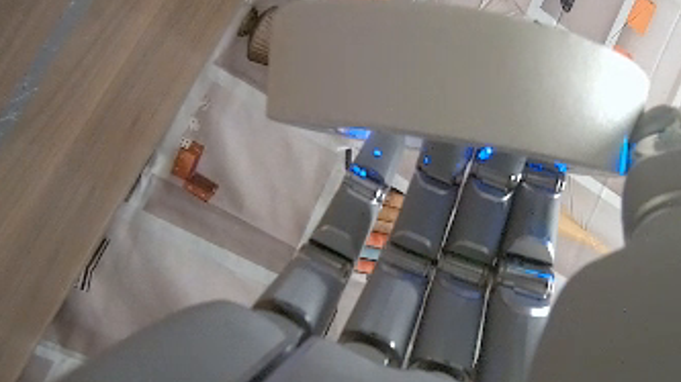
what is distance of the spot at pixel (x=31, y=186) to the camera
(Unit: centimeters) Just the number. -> 46
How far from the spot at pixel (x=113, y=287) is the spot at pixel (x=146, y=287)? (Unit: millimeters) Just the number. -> 35
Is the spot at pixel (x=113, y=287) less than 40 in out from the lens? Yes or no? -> yes
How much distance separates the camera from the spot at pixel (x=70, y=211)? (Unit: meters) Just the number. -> 0.54
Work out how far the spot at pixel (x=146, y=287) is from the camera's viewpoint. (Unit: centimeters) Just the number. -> 65
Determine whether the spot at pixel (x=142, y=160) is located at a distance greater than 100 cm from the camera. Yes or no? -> no
